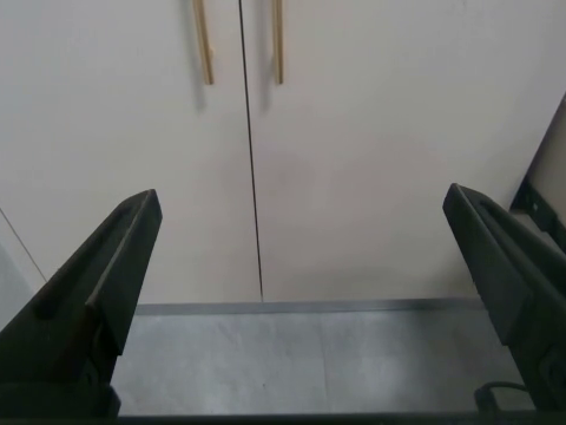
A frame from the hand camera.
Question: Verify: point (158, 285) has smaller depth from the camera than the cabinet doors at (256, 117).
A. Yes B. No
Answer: B. No

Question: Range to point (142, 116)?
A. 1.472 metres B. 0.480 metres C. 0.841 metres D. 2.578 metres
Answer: B. 0.480 metres

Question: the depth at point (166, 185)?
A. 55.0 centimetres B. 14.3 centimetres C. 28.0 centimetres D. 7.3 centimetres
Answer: A. 55.0 centimetres

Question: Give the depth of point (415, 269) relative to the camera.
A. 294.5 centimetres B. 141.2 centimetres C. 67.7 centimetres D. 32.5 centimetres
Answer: C. 67.7 centimetres

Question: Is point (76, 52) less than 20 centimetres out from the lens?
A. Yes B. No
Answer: B. No

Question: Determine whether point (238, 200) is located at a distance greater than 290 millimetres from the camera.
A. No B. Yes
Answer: B. Yes

